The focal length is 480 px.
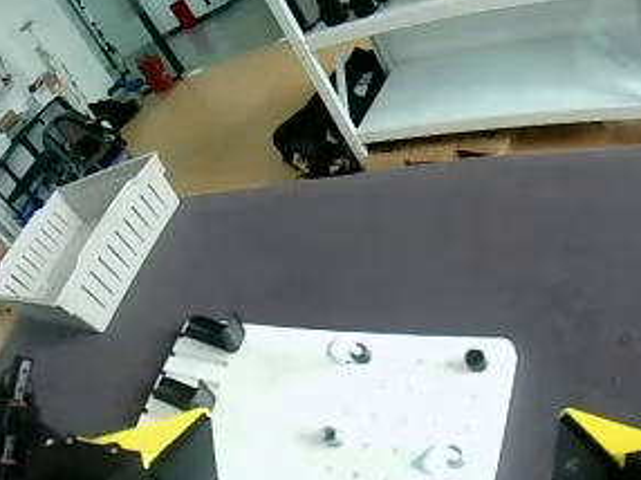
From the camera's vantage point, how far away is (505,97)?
1.463 m

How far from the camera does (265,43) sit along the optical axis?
3874 millimetres

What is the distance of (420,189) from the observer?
0.413 meters

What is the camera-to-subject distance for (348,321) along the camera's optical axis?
1.151 feet

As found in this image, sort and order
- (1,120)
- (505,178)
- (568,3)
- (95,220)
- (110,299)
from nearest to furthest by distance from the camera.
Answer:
(505,178), (110,299), (95,220), (568,3), (1,120)

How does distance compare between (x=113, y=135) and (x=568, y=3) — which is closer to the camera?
(x=568, y=3)

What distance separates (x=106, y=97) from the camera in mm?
4792

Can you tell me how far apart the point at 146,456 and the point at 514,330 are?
25.3cm

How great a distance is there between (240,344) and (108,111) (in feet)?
15.707

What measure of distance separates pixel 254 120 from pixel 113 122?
244.3 cm

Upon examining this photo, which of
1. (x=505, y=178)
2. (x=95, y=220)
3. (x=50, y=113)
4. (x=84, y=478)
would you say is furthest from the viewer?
(x=50, y=113)

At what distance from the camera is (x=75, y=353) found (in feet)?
1.726

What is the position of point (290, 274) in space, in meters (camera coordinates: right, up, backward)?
(-0.027, -0.031, -0.422)

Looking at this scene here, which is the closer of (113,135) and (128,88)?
(113,135)

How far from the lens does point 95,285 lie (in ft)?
1.696

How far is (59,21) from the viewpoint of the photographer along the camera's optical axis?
162.68 inches

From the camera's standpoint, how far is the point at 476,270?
324 mm

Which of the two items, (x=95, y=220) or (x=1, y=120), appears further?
(x=1, y=120)

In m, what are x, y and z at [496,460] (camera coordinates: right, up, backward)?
(0.092, -0.121, -0.224)

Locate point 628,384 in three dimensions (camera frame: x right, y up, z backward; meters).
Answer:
(0.169, -0.081, -0.214)

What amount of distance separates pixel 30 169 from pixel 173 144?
1580 mm

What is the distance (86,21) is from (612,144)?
453.4 centimetres

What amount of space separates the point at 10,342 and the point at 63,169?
2.471 m
